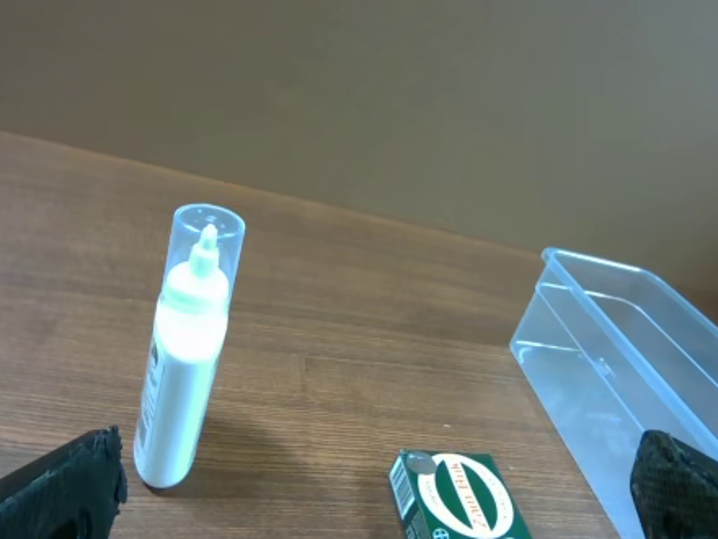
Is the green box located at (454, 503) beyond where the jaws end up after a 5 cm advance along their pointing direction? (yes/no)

Yes

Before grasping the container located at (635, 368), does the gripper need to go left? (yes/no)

No

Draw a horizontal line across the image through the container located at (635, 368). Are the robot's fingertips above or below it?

Below

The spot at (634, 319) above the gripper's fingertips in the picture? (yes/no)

Yes

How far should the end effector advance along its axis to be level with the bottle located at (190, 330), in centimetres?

11.4 cm

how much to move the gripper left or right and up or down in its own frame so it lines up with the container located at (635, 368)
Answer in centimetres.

Right 16.6 cm, down 13.7 cm

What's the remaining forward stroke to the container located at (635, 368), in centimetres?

21.0 cm

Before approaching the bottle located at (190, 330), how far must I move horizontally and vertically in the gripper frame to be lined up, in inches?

Left 3.1 in, down 1.8 in

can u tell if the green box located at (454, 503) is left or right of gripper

Right

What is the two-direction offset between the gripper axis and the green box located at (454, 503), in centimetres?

Right 3.9 cm, down 16.3 cm

